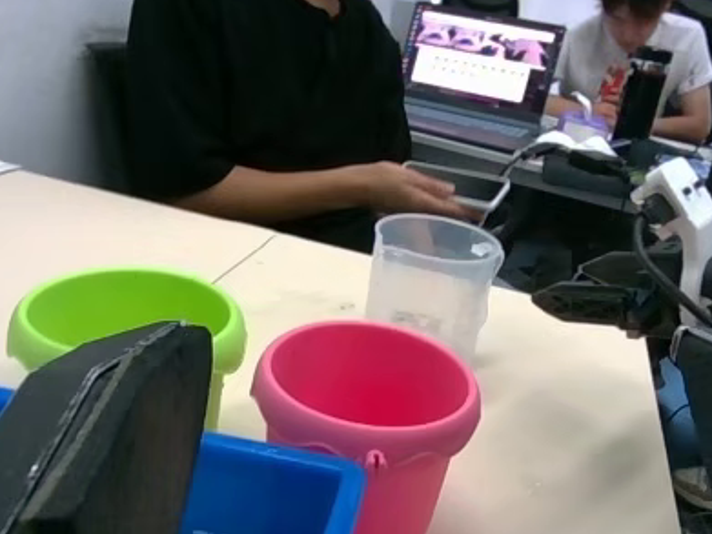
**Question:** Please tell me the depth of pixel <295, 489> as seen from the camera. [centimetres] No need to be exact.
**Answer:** 31 centimeters.

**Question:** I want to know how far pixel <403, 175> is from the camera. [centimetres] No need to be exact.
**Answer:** 95 centimeters.

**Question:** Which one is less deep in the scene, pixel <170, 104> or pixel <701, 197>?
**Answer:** Pixel <701, 197>.

